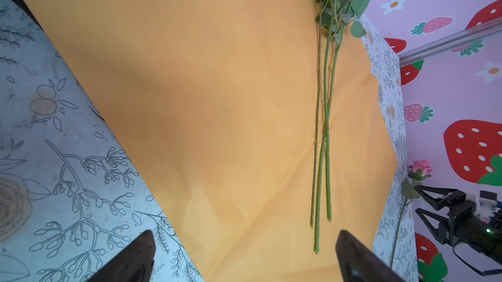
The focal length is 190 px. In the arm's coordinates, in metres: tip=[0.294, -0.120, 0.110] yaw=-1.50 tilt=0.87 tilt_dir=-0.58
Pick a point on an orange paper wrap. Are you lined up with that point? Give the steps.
Orange paper wrap: at (185, 43)
Where the gripper would land if lowered straight down: (183, 210)
Offset right in the image ≈ -0.009 m
Offset up in the image ≈ 0.153 m
Image right, in the arm's axes = (cos(yaw), sin(yaw)) = (cos(-1.50), sin(-1.50)) = (0.071, -0.997)
Image up, in the arm's axes = (-sin(yaw), cos(yaw)) = (0.997, 0.071)
Move = offset right × image right + offset up × image up = -0.009 × (0.071, -0.997) + 0.153 × (0.997, 0.071) = (0.152, 0.020) m
New position = tip + move = (0.294, -0.120) + (0.152, 0.020) = (0.446, -0.100) m
Length of the move = √(0.152² + 0.020²) = 0.153 m
Lined up (within 0.02 m)? 0.153 ≥ 0.02, so no
